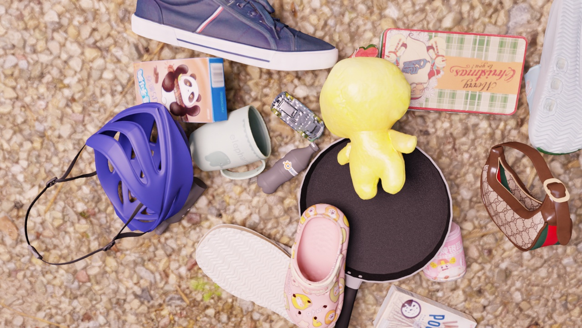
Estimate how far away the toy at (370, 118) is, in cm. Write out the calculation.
Opposite edges: (346, 58), (374, 197)
True size ≈ 19.1 cm
Size in pixels = √((374 - 346)² + (197 - 58)²) = 142 px
Focal length ≈ 420 px
Depth = focal length × true size / size in pixels = 420 × 19.1 / 142 = 56.5 cm
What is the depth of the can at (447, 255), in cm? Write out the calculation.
Opposite edges: (459, 226), (427, 278)
True size ≈ 9.6 cm
Size in pixels = √((459 - 427)² + (278 - 226)²) = 61 px
Depth = focal length × true size / size in pixels = 420 × 9.6 / 61 = 66.1 cm
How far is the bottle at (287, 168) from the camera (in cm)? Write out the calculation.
Opposite edges: (261, 188), (317, 145)
True size ≈ 11.0 cm
Size in pixels = √((317 - 261)² + (188 - 145)²) = 71 px
Depth = focal length × true size / size in pixels = 420 × 11.0 / 71 = 65.1 cm
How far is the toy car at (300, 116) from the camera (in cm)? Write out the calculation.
Opposite edges: (275, 97), (321, 134)
True size ≈ 9.1 cm
Size in pixels = √((321 - 275)² + (134 - 97)²) = 59 px
Depth = focal length × true size / size in pixels = 420 × 9.1 / 59 = 64.8 cm
